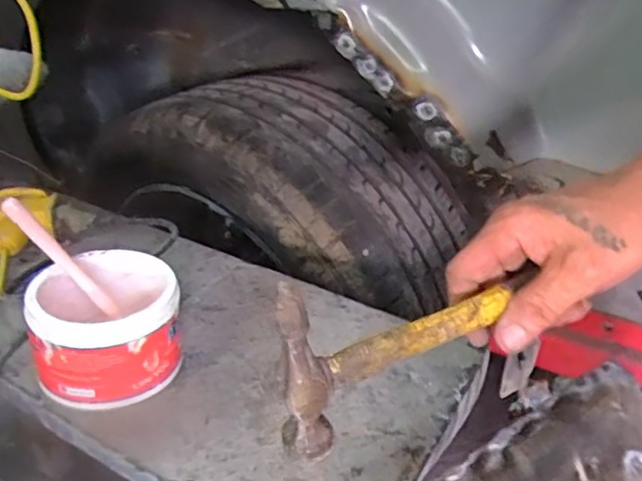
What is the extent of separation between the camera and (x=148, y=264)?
47.9cm

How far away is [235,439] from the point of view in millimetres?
417

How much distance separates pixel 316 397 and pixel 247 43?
2.989 ft

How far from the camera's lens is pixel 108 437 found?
411 millimetres

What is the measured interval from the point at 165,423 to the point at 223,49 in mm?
854

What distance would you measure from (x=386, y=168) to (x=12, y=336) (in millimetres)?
472

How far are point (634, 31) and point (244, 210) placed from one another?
1.499 feet

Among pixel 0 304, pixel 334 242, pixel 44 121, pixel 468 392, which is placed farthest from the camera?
pixel 44 121

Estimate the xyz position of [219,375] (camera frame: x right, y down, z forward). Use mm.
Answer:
(-80, 107, 468)

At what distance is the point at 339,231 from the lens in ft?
2.220

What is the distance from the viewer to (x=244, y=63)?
1081 mm

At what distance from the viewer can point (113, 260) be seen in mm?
479

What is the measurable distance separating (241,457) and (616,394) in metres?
0.300

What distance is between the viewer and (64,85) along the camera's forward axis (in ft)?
3.624

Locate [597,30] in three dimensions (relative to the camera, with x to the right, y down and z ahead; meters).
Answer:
(0.238, -0.181, 0.511)

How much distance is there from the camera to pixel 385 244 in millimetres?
699

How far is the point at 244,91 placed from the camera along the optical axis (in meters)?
0.815

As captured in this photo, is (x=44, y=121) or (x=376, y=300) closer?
(x=376, y=300)

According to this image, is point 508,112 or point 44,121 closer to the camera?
point 508,112

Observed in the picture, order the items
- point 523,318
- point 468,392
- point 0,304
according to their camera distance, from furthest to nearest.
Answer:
point 0,304
point 468,392
point 523,318

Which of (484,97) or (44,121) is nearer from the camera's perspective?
(484,97)

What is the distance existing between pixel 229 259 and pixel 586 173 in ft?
1.174

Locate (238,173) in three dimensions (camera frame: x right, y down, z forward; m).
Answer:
(-0.101, -0.082, 0.720)
